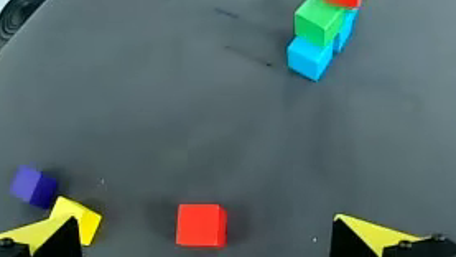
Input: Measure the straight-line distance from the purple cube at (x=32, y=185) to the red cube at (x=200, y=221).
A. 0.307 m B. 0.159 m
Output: B
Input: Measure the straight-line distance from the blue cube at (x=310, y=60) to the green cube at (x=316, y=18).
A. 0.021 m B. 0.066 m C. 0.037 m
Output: C
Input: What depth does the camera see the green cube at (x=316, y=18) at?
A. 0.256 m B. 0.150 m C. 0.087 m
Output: A
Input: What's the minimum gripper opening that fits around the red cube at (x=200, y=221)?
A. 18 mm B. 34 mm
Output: B
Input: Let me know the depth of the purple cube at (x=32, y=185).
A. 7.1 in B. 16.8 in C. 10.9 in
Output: C
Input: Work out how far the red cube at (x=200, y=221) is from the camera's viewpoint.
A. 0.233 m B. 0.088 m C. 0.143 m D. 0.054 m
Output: A
